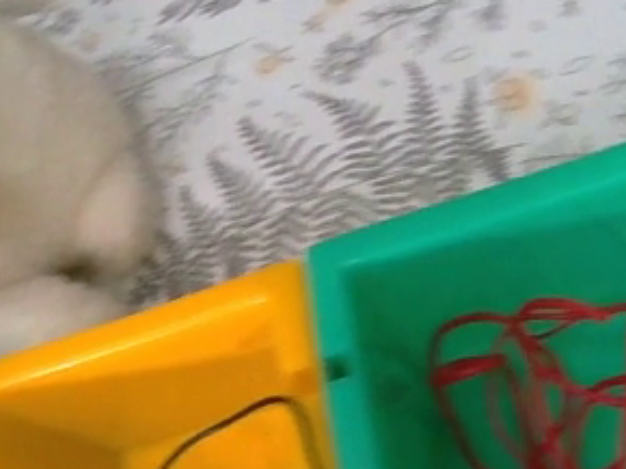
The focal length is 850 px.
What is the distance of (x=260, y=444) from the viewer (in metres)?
0.284

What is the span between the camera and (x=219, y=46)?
1.241 ft

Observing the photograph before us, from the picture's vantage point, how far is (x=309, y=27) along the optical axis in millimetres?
361

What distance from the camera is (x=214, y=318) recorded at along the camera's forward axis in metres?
0.224

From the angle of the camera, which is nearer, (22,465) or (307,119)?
(22,465)

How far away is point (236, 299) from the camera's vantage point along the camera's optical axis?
22.0cm

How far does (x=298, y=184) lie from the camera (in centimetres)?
32.8

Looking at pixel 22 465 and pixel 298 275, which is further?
pixel 22 465

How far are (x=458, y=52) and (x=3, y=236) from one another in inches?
7.06

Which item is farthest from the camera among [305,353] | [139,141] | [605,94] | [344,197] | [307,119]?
[139,141]

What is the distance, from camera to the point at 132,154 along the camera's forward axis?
0.342 m

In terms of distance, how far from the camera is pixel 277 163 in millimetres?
337

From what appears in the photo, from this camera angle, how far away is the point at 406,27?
33.9cm

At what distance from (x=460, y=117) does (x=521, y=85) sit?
0.024 m

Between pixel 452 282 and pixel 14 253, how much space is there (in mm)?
162

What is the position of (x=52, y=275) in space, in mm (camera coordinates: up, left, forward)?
(-15, 93, 302)

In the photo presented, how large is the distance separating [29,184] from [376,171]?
12.5 centimetres

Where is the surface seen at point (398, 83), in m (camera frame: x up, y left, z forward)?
(0.058, -0.033, 0.329)

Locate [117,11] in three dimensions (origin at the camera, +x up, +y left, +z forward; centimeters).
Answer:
(10.8, 9.5, 41.8)

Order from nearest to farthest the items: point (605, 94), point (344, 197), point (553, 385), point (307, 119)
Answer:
point (553, 385)
point (605, 94)
point (344, 197)
point (307, 119)

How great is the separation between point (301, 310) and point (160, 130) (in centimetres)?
18.3

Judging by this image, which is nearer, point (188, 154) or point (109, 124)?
point (109, 124)
